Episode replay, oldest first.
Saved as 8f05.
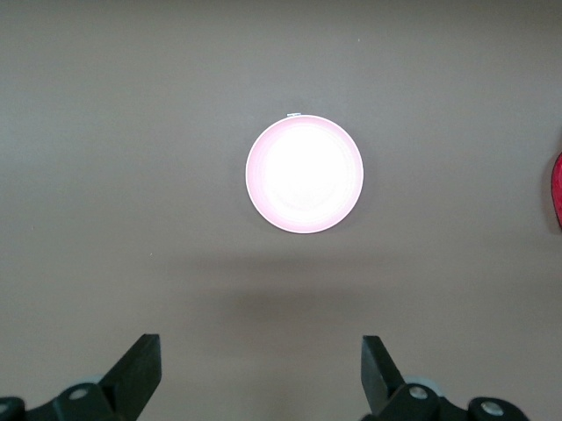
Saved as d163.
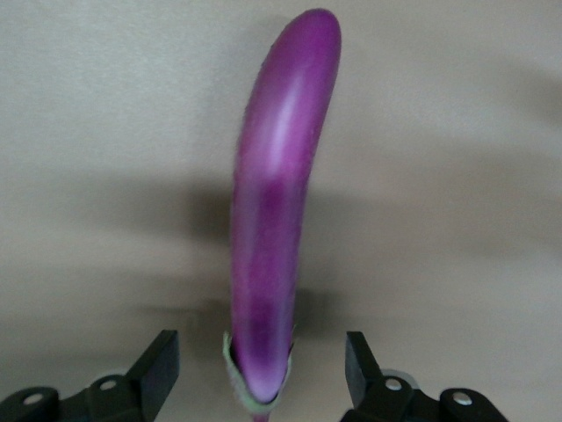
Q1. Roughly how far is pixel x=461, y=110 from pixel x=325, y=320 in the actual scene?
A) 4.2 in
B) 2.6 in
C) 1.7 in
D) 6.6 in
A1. D

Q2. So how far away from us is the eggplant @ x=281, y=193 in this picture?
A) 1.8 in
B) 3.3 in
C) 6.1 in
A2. C

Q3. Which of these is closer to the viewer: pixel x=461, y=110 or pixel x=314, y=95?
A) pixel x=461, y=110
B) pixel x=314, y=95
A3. B

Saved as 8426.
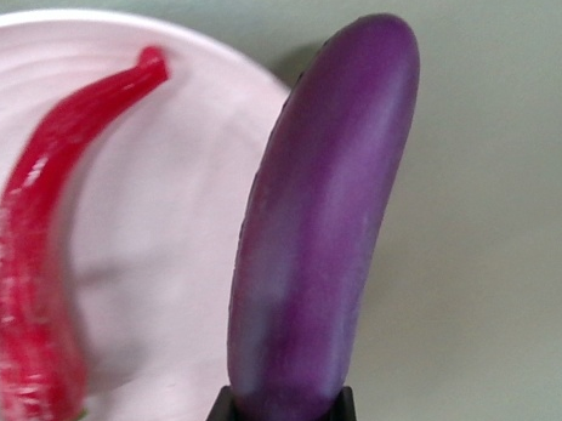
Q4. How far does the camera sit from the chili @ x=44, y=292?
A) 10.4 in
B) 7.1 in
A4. B

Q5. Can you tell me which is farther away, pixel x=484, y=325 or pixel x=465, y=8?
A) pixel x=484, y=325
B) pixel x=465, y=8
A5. A

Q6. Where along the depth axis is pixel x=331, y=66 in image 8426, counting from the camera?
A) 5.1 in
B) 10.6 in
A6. A

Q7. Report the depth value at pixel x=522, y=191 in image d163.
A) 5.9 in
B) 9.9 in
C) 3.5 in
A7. B

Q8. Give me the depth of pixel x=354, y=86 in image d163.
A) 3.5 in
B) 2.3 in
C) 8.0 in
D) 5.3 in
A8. C

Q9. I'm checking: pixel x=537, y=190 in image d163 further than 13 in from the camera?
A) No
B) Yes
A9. A

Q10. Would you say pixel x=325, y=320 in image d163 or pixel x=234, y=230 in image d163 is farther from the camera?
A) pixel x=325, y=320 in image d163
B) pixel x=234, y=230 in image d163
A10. A

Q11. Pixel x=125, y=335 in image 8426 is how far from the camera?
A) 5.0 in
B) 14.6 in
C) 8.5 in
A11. C

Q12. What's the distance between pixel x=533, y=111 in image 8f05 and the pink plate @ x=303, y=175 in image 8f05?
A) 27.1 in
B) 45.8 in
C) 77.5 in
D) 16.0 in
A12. D

